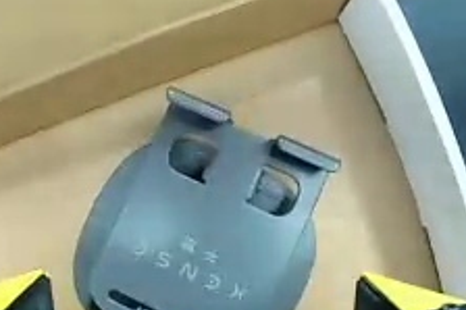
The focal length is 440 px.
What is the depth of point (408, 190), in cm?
15.2
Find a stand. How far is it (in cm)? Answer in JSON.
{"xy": [190, 236], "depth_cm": 13.3}
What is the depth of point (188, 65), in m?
0.155
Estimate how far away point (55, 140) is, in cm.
16.1
